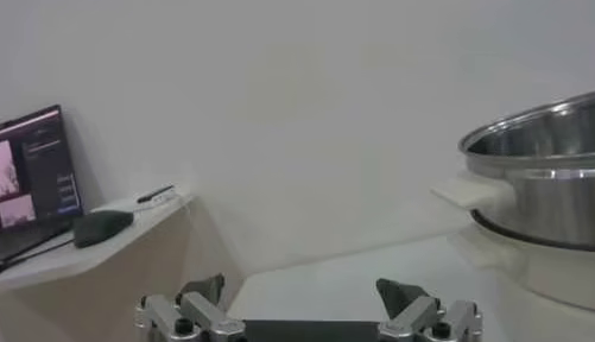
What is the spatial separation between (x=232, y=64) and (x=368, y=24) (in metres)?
0.261

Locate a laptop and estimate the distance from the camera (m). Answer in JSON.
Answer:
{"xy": [6, 182], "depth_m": 0.857}

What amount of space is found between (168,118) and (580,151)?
2.259 ft

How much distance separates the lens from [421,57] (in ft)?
2.262

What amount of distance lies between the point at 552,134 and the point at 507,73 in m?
0.223

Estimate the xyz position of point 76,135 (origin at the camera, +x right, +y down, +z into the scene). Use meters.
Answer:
(-0.482, -0.076, 0.838)

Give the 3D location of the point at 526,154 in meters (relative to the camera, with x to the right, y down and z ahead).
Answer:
(0.282, -0.019, 0.486)

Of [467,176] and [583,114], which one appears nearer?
[467,176]

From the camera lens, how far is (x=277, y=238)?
31.29 inches

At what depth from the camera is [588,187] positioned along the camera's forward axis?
28.0cm

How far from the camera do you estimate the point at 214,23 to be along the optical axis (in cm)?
74.6

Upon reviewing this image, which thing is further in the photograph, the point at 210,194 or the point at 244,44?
the point at 210,194

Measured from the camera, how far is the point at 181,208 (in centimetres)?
81.8

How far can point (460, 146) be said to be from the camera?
427mm

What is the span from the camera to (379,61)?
2.309 ft

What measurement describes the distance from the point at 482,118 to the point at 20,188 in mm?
963

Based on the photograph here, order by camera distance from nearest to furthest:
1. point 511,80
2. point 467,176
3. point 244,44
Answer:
point 467,176 → point 511,80 → point 244,44

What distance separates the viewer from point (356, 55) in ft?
2.326
